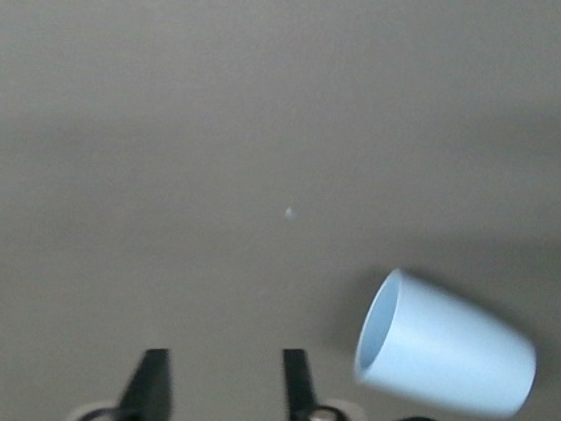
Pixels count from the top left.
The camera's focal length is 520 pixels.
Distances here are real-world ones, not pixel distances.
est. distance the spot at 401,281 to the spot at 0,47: 0.371 m.
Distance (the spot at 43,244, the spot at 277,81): 0.272 m.
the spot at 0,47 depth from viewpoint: 0.412 m.
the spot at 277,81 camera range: 0.371 m.
